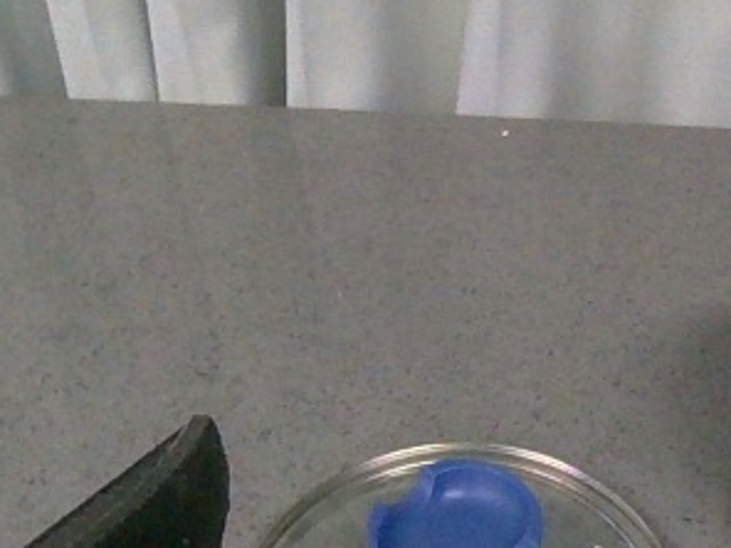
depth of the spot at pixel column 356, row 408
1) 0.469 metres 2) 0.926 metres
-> 1
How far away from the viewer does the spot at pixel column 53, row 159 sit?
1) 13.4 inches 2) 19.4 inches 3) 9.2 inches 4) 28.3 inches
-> 4
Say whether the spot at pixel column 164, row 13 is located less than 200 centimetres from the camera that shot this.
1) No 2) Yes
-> 2
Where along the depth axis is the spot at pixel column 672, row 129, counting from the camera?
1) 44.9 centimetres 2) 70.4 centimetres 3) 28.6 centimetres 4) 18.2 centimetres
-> 2
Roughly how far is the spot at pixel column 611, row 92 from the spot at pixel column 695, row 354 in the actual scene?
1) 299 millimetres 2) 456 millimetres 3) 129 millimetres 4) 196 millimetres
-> 1
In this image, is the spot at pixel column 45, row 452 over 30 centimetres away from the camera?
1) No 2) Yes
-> 2
